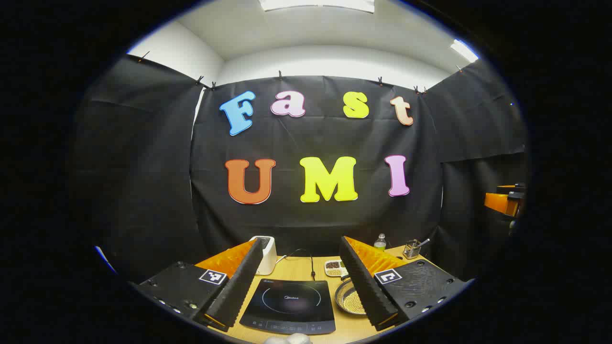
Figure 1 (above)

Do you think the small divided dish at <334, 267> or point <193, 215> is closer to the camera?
small divided dish at <334, 267>
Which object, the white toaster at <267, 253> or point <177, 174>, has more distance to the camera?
point <177, 174>
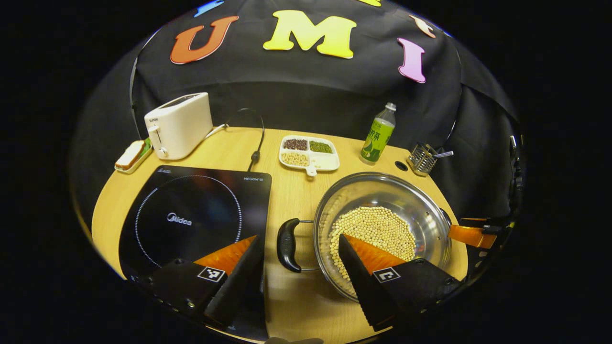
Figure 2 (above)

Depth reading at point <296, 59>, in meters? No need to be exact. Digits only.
0.39
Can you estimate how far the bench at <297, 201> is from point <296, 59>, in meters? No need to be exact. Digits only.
0.52
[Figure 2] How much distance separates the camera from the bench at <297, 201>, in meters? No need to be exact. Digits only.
0.28
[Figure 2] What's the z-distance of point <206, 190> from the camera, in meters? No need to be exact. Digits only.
0.20
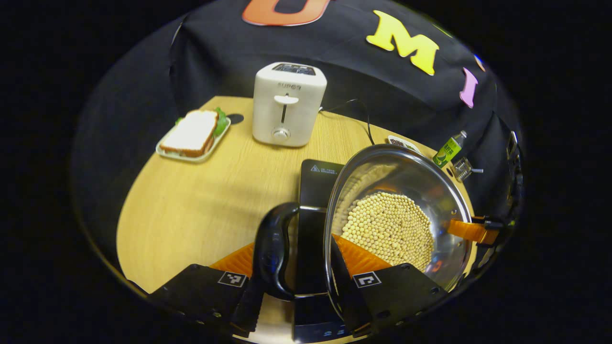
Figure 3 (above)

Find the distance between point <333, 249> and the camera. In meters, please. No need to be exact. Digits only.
0.11
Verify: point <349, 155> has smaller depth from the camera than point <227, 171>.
Nope
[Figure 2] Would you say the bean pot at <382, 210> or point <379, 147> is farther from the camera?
point <379, 147>
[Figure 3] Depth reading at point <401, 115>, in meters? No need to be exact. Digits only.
0.52
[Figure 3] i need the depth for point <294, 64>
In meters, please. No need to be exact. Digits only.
0.28
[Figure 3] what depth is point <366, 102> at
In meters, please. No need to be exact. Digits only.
0.48
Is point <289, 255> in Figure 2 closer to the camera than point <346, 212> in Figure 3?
Yep
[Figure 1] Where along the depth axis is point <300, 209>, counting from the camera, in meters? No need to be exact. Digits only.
0.83
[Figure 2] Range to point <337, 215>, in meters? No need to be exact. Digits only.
0.23
